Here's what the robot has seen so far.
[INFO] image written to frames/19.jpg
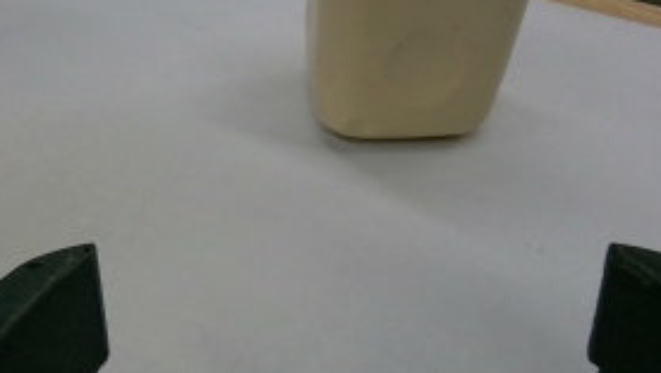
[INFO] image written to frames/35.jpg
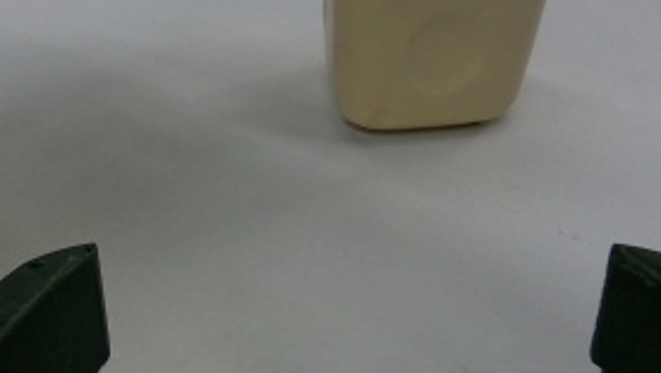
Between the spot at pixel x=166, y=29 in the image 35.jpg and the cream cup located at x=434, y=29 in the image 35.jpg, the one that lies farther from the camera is the spot at pixel x=166, y=29 in the image 35.jpg.
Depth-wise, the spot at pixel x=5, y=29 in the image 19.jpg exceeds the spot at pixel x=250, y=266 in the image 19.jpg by 13 centimetres.
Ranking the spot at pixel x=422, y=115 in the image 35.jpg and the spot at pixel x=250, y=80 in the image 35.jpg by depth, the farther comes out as the spot at pixel x=250, y=80 in the image 35.jpg.
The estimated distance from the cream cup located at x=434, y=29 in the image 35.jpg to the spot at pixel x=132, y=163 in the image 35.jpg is 14 centimetres.
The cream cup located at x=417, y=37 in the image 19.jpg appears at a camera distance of 21 centimetres.
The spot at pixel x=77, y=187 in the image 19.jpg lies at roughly 21 centimetres from the camera.
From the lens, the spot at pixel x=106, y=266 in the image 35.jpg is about 19 centimetres away.
